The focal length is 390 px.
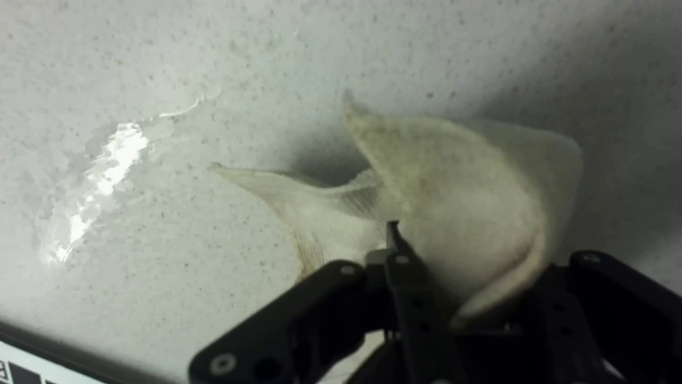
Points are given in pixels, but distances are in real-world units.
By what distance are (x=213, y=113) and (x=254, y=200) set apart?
0.169 feet

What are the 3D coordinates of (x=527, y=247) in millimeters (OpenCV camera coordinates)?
(57, 17, 122)

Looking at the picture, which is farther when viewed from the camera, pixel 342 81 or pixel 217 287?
pixel 217 287

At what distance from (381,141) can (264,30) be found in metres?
0.078

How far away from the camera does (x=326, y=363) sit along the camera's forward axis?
0.370 feet

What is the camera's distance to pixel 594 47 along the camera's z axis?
15.6cm

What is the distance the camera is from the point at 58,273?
273 mm

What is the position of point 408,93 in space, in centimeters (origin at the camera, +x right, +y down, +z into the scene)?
(3.0, -4.5, 17.8)

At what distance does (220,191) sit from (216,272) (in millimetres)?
58

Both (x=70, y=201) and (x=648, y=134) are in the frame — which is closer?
(x=648, y=134)

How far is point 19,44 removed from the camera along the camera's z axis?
0.669 ft

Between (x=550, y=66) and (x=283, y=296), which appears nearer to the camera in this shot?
(x=283, y=296)

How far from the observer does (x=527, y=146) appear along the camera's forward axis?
5.18 inches

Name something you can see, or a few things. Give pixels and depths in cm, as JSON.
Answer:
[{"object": "towel", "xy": [453, 175], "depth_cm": 14.0}]

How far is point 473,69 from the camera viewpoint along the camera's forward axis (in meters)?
0.168

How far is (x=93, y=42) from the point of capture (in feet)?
0.643

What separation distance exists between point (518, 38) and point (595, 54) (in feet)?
0.100

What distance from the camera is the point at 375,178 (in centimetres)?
16.6
